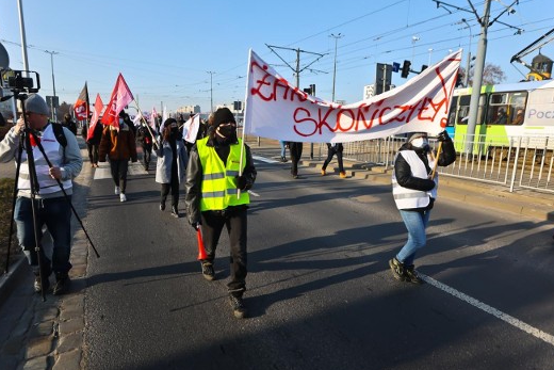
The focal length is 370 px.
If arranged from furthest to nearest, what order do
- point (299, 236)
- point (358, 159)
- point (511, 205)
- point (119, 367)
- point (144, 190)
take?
1. point (358, 159)
2. point (144, 190)
3. point (511, 205)
4. point (299, 236)
5. point (119, 367)

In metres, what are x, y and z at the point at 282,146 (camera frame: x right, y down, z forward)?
(0.25, -1.72, 16.71)

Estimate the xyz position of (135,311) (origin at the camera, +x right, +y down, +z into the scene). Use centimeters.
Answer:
(-133, 119, 344)

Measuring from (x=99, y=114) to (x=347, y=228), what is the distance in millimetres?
7215

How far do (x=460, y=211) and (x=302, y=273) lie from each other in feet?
15.7

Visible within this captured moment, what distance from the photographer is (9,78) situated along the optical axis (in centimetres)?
312

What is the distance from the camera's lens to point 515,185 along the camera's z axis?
31.8ft

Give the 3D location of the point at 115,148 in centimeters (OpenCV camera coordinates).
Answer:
(-342, -76, 771)

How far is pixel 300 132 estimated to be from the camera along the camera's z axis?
395cm

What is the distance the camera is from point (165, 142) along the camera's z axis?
6940 mm

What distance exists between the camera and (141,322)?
3.26m

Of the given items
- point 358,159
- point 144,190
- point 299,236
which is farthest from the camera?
point 358,159

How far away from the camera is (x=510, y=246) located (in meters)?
5.50

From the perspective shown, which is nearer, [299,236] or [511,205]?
[299,236]

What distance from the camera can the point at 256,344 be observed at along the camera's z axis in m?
2.99

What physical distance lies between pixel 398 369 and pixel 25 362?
2.77m

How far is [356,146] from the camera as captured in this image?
17.1 metres

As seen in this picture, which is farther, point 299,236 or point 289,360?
point 299,236

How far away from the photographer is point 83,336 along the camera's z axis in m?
3.04

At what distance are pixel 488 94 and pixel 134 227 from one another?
1662cm

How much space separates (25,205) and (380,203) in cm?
684

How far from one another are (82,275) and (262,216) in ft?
11.3

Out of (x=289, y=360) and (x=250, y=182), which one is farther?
(x=250, y=182)
